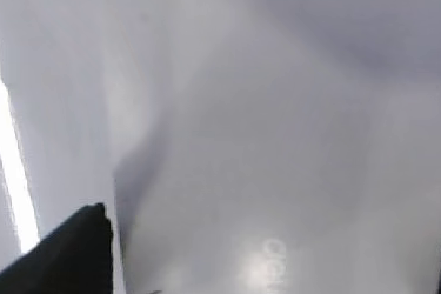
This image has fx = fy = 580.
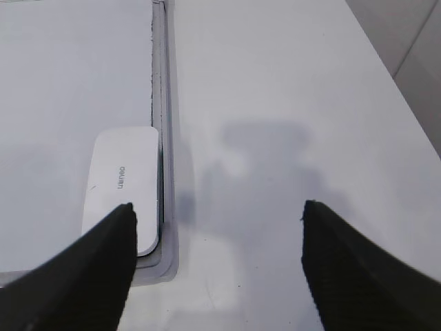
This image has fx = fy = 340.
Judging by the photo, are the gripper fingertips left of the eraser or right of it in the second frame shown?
Right
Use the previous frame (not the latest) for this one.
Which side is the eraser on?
Right
